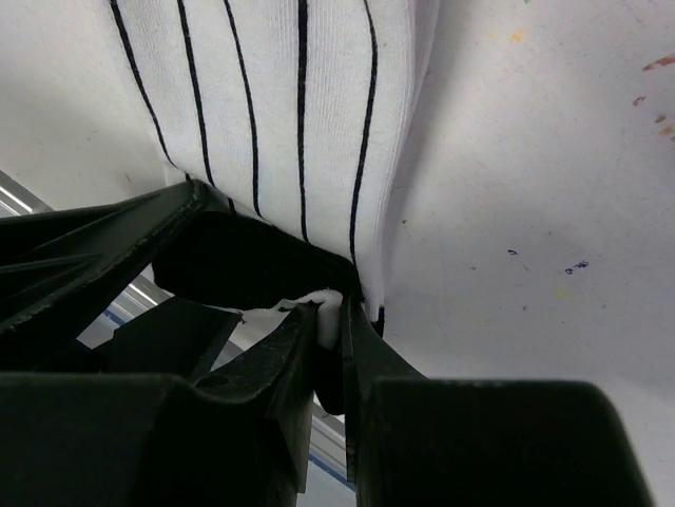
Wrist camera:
In camera coordinates, the spot at x=552, y=230 has a depth of 104 mm.
In this image, the depth of the spot at x=407, y=310 is roughly 150 mm.
The Euclidean distance from the spot at x=407, y=310 to the spot at x=481, y=276 measures 35 mm.
